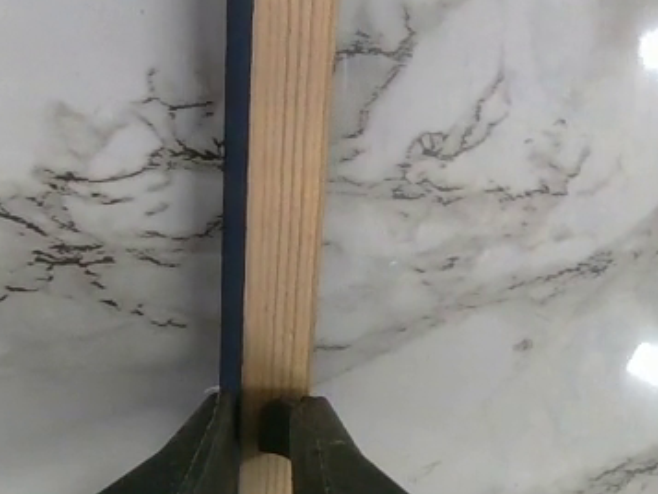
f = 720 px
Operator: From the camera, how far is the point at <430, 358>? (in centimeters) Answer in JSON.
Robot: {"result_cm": 18.1}
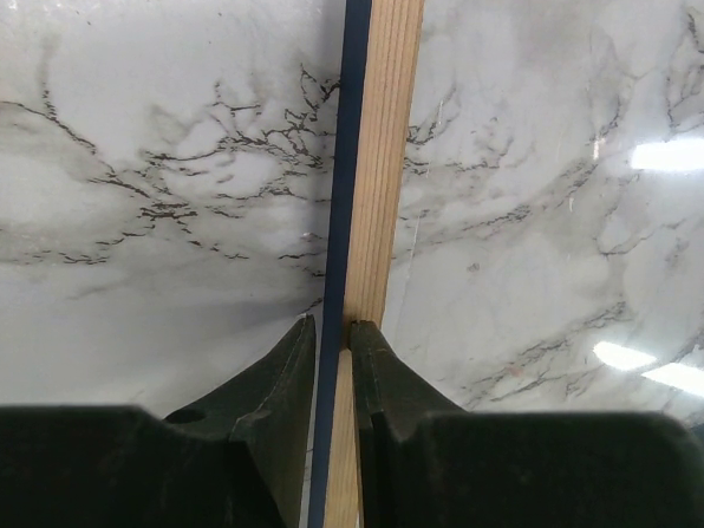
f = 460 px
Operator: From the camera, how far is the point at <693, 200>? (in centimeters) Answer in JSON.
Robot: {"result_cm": 22.3}
